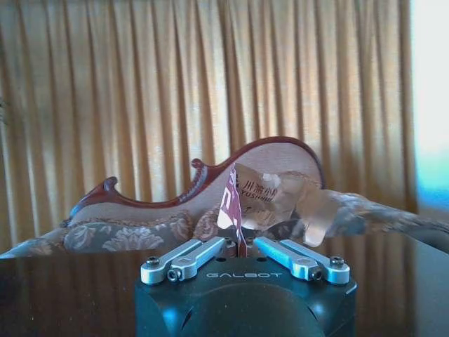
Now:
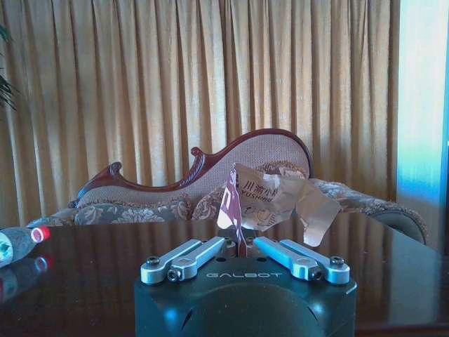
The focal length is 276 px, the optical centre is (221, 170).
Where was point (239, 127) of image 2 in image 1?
[243, 137]
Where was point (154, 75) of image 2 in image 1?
[152, 85]
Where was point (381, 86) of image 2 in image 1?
[393, 89]
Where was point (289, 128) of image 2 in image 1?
[296, 136]
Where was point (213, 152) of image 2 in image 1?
[216, 163]
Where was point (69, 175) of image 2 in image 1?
[64, 191]
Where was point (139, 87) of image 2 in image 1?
[137, 98]
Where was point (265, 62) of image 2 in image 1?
[268, 68]
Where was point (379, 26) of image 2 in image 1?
[387, 27]
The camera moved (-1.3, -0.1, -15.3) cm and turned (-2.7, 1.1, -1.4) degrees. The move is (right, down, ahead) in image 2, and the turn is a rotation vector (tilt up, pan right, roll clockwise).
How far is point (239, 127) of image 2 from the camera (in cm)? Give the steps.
Match in image 1: (243, 137)
Lens distortion: small
Corrected for the turn = (243, 137) rotated by (2.7, -1.1, 1.4) degrees = (239, 124)
Disparity in y = 124 - 127 = -3 px, too small to triangulate
Depth ≈ 245.4 cm
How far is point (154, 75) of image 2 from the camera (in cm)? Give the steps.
Match in image 1: (152, 85)
Lens distortion: small
Corrected for the turn = (152, 85) rotated by (2.7, -1.1, 1.4) degrees = (147, 68)
Disparity in x = 147 - 154 = -7 px, too small to triangulate
Depth ≈ 234.8 cm
